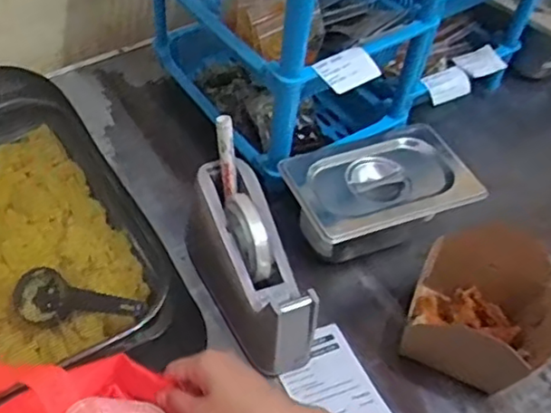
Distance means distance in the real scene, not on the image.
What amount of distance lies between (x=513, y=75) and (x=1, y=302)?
28.49 inches

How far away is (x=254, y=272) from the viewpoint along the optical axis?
0.601m

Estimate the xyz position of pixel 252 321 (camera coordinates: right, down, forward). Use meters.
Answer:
(-0.025, 0.108, 0.598)

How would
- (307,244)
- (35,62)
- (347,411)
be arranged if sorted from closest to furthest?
(347,411) < (307,244) < (35,62)

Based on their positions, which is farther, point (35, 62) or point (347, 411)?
point (35, 62)

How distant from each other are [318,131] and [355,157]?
0.159 meters

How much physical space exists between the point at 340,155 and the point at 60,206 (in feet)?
1.018

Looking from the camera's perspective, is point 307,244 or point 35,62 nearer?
point 307,244

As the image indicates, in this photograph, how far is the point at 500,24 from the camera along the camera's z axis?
852 millimetres

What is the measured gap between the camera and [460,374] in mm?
606

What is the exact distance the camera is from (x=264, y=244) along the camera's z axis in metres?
0.603

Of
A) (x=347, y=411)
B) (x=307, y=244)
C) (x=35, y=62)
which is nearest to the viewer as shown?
(x=347, y=411)

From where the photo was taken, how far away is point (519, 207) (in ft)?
2.570

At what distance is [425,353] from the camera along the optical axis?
2.020 ft

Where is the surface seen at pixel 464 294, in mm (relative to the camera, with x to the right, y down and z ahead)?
(174, 84, 649)

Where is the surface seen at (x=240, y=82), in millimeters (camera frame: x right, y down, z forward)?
(-50, -164, 826)

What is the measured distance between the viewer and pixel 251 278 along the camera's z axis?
1.972ft

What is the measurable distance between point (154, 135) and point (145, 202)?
0.127 m

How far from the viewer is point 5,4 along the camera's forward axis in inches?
30.05

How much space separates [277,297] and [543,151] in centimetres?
44.9

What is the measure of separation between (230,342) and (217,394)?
0.198 meters

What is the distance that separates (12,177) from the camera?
68.7 centimetres
